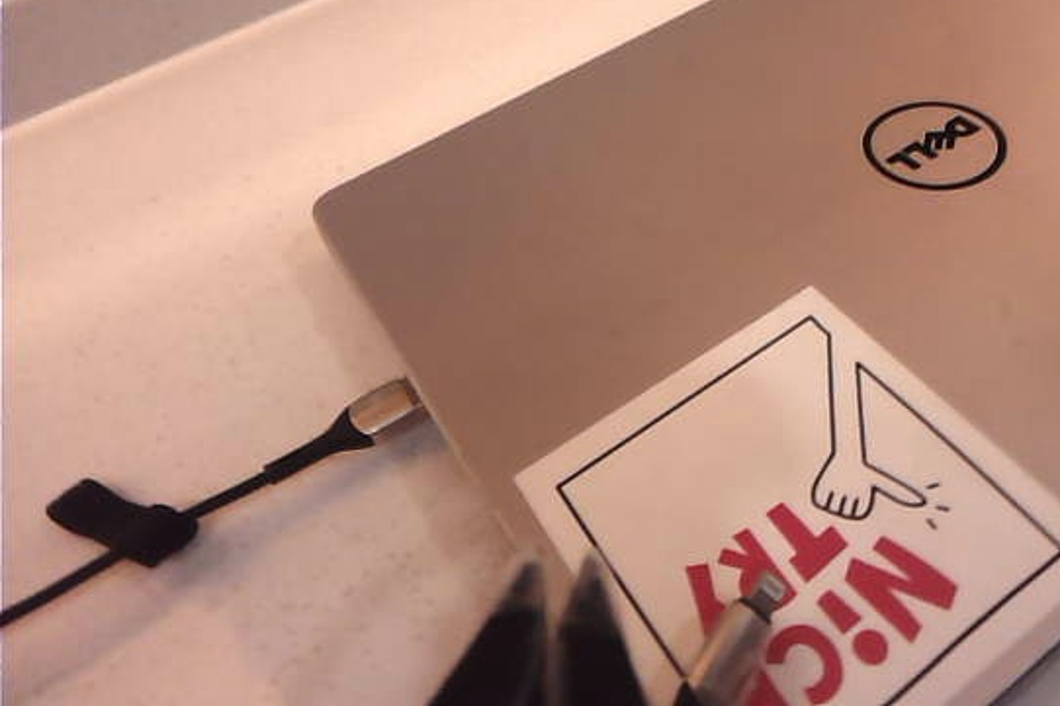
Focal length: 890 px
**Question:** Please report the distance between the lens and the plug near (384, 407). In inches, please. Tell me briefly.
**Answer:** The plug near (384, 407) sits 9.2 inches from the camera.

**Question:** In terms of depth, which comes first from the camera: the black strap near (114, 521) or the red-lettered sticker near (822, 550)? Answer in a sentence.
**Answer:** Between the red-lettered sticker near (822, 550) and the black strap near (114, 521), the nearer to the camera turns out to be the red-lettered sticker.

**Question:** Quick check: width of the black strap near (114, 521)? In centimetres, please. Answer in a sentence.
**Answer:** The width across the black strap near (114, 521) works out to 1.4 centimetres.

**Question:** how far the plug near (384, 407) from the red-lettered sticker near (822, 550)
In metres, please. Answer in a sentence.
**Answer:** From the plug near (384, 407) to the red-lettered sticker near (822, 550) it is 0.118 metres.

